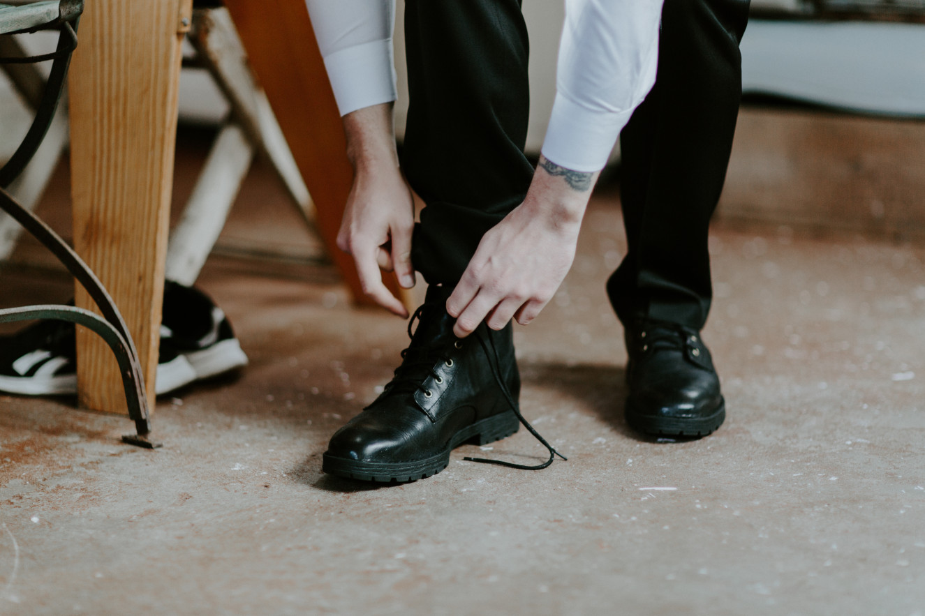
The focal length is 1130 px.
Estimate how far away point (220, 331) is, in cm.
150.5
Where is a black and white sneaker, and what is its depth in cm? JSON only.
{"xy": [199, 332], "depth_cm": 150.8}
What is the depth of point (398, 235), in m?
1.244
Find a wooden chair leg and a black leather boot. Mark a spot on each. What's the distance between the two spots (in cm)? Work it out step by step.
Wooden chair leg: pixel (245, 97), depth ≈ 173.6 cm
Black leather boot: pixel (433, 402), depth ≈ 121.0 cm
Difference in the image plane ≈ 52.3 cm
Depth difference = 173.6 − 121.0 = 52.6 cm
Straight-line distance = √(difference in the image plane² + depth difference²) = √(52.3² + 52.6²) = 74.2 cm
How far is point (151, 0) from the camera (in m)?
1.274
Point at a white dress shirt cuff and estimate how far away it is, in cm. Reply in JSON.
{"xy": [582, 135], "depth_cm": 110.3}
